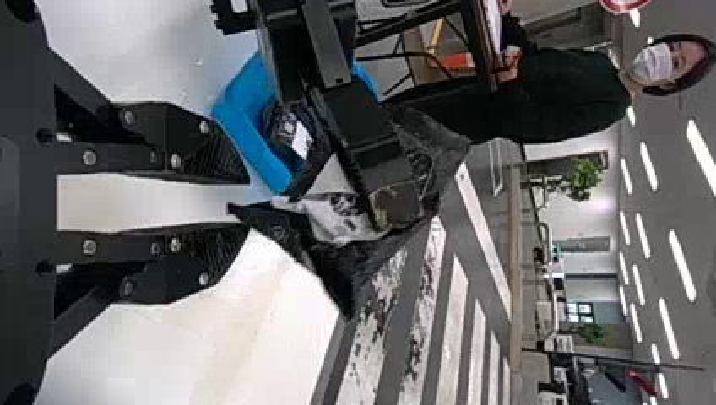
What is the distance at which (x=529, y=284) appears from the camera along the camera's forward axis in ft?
25.230

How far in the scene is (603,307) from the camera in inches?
338.29

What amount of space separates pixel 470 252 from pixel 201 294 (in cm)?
434.1

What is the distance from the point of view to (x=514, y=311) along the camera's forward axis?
637.1 centimetres

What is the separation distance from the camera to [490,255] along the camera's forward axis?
549.8cm

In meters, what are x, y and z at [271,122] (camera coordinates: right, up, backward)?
(-0.132, 0.112, -0.522)

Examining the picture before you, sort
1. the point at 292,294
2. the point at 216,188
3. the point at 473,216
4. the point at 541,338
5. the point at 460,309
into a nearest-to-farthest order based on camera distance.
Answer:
the point at 216,188 < the point at 292,294 < the point at 460,309 < the point at 473,216 < the point at 541,338

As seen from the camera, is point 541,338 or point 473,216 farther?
point 541,338

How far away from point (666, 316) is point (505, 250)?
2.862 meters

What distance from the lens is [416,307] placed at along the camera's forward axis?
2873 mm

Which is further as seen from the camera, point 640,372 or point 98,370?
point 640,372

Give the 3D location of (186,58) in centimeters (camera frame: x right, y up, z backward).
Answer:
(-21.0, 16.9, -43.2)

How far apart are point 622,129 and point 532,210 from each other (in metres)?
2.556

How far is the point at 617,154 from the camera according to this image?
818.9 cm

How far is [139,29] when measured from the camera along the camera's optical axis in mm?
384

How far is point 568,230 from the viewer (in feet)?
29.017

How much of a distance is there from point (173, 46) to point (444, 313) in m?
3.393

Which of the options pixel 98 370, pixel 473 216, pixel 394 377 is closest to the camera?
pixel 98 370

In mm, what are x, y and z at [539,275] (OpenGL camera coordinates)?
(3836, -1644, -7971)

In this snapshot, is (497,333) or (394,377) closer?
(394,377)

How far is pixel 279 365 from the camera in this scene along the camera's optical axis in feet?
1.693

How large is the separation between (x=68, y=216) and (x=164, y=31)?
0.747ft

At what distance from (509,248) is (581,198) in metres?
2.973
